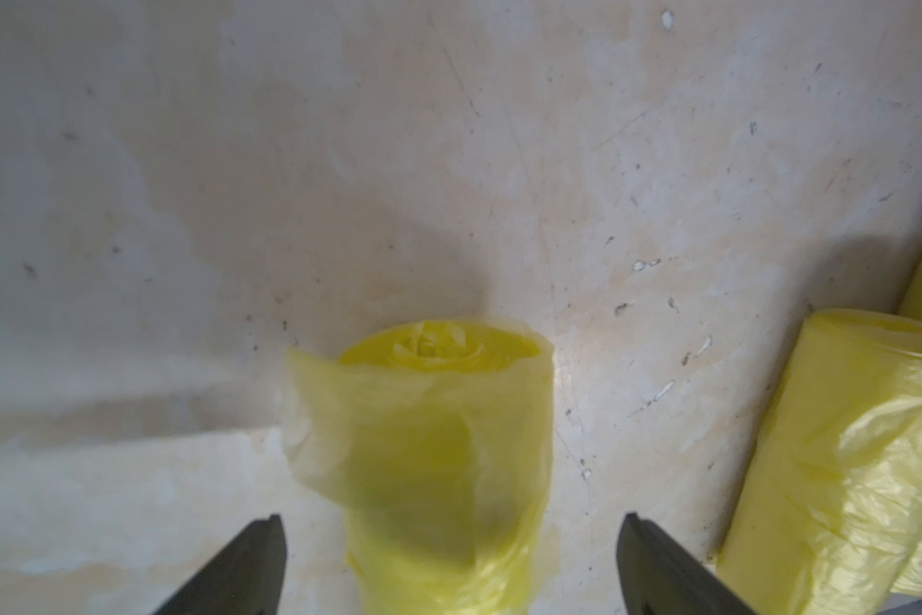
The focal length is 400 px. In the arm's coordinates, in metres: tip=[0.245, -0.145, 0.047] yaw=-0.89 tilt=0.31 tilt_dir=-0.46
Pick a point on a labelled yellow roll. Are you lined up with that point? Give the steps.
Labelled yellow roll: at (884, 399)
Spot straight below the gripper: (441, 533)
Gap right in the picture ≈ 0.147 m
Gap up in the picture ≈ 0.010 m
Picture right, in the arm's axes = (cos(yaw), sin(yaw)) = (cos(-0.89), sin(-0.89)) = (0.629, -0.777)
Picture up, in the arm's axes = (-sin(yaw), cos(yaw)) = (0.777, 0.629)
Move = gap right × picture right + gap up × picture up = 0.147 × (0.629, -0.777) + 0.010 × (0.777, 0.629) = (0.100, -0.108) m
New position = tip + move = (0.245, -0.145) + (0.100, -0.108) = (0.345, -0.253) m
Length of the move = √(0.100² + (-0.108)²) = 0.147 m
Lined up (within 0.02 m)? 0.147 ≥ 0.02, so no
